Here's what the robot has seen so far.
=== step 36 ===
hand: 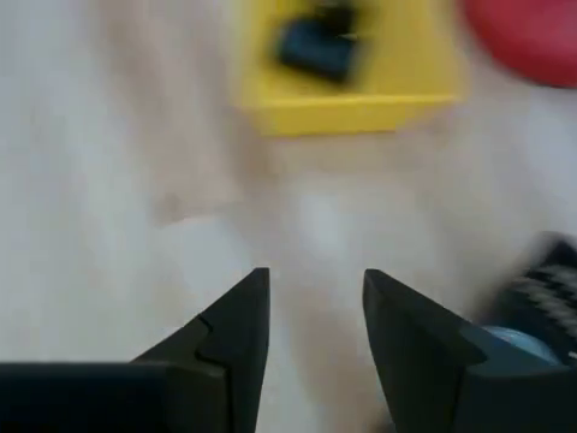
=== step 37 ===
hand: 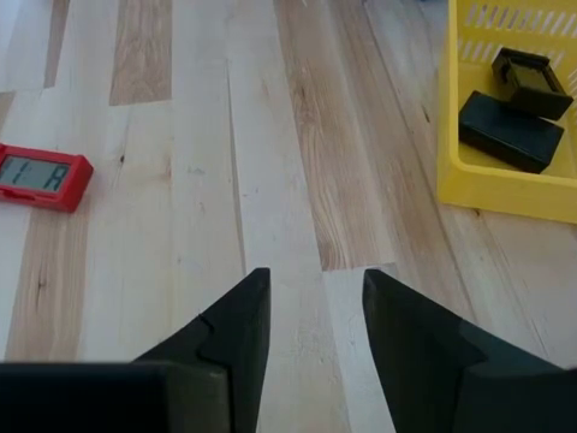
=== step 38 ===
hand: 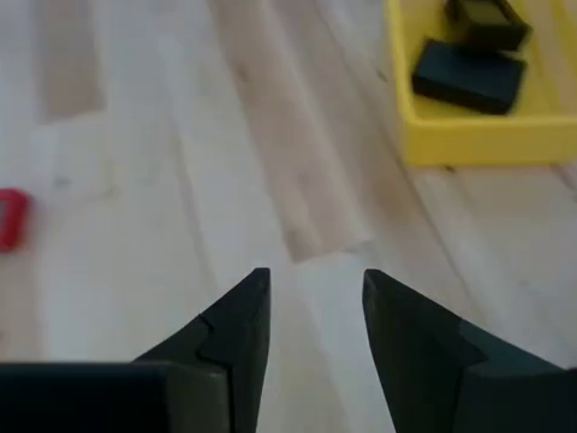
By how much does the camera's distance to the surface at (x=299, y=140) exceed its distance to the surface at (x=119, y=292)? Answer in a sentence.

The surface at (x=299, y=140) sits 1.3 inches further back.

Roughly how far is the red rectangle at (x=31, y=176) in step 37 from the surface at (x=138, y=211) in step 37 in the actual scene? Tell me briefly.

Close to 2.9 inches.

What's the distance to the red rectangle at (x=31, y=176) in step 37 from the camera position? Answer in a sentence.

It's about 9.6 inches away.

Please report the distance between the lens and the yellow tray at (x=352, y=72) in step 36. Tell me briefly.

10.1 inches from the camera.

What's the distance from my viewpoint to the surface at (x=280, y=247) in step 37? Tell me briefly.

Roughly 9.2 inches from the viewpoint.

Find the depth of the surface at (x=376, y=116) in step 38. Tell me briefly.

9.6 inches, roughly.

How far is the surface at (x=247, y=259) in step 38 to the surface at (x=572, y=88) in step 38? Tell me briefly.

About 7.8 inches, straight-line.

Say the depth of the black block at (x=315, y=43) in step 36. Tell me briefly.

10.1 inches or so.

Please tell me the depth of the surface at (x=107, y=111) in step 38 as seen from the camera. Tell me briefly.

Maybe 10.3 inches.

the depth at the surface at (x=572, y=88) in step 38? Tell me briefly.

8.4 inches from the camera.

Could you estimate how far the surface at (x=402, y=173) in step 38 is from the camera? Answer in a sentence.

The depth is 8.9 inches.

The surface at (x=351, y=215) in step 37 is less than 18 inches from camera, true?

yes

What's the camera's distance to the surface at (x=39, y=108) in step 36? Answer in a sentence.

I'd say 9.7 inches.

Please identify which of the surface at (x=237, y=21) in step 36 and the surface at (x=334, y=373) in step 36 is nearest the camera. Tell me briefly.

Looks like the surface at (x=334, y=373) in step 36.

